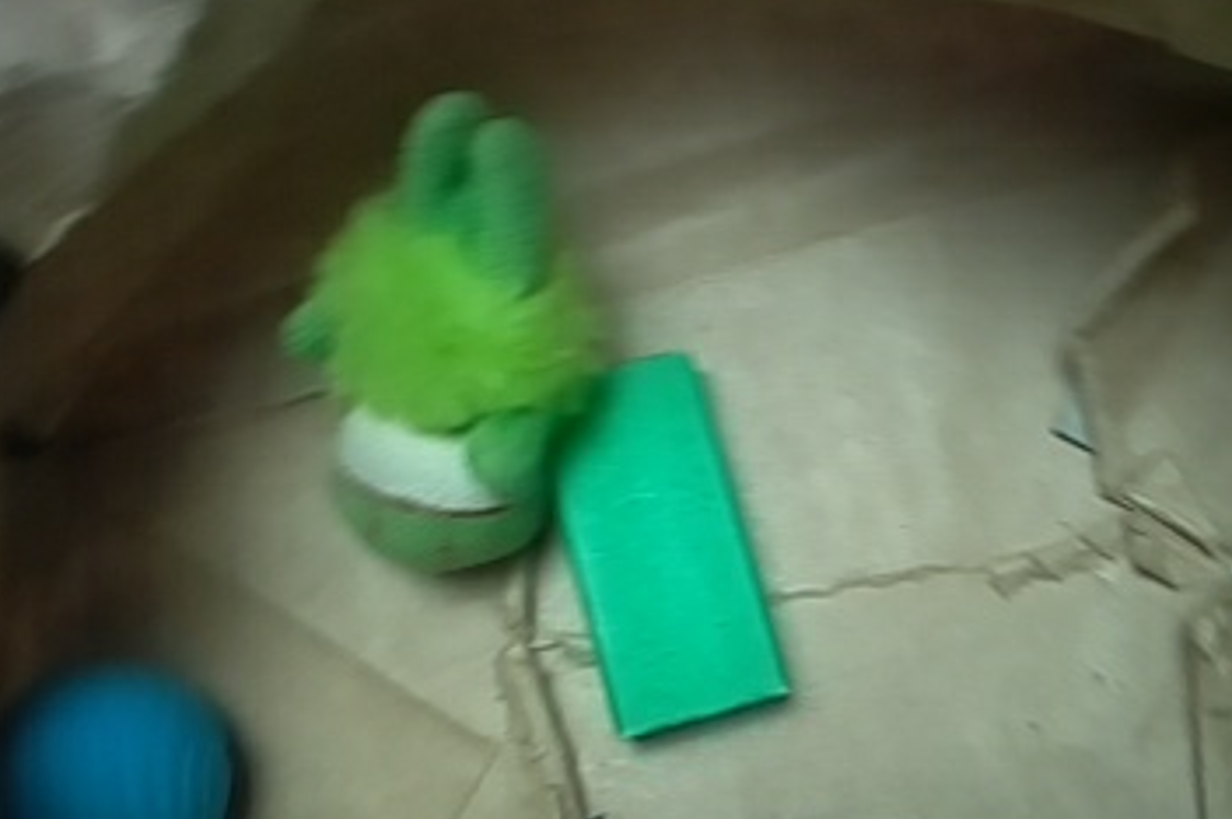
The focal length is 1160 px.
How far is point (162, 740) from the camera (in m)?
0.183
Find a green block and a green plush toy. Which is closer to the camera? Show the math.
Green block: at (645, 495), depth ≈ 19.4 cm
Green plush toy: at (446, 320), depth ≈ 16.6 cm
Comparison: 16.6 < 19.4
Closer to the camera: green plush toy
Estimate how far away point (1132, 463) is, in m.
0.196
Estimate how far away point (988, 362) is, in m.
0.201
